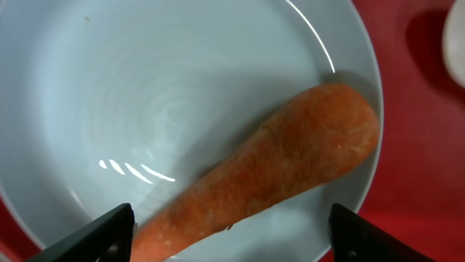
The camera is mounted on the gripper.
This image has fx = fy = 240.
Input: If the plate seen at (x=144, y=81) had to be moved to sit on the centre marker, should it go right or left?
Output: Right
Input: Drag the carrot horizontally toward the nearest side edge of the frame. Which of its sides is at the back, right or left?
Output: Left
